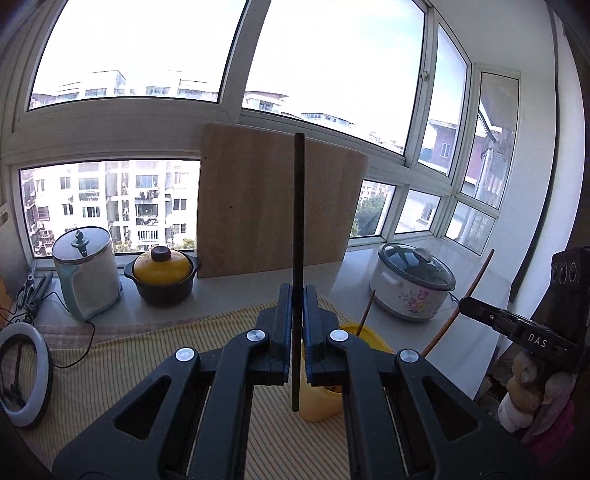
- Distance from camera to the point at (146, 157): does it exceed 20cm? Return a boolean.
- True
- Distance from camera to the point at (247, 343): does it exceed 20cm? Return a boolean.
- False
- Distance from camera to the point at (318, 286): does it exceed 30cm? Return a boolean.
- True
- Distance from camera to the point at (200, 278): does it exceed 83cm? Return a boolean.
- False
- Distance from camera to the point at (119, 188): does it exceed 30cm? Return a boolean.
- True
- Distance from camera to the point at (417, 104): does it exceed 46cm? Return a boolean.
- True
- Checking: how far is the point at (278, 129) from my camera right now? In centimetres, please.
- Roughly 60.0cm.
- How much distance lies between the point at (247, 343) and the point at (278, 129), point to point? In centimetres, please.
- Roughly 62.7cm.
